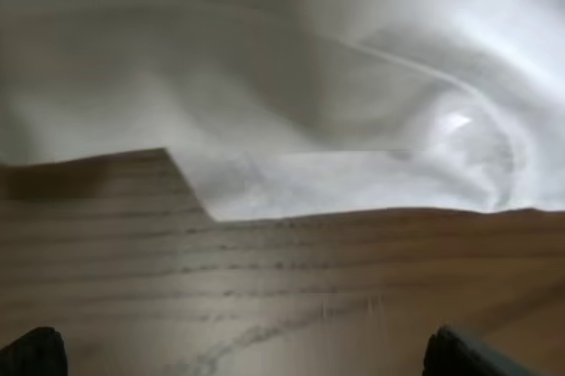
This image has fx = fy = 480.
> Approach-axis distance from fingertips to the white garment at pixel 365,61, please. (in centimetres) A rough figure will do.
8 cm ahead.
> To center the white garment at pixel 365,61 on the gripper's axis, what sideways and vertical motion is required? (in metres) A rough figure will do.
Shift 0.04 m right and 0.04 m up.
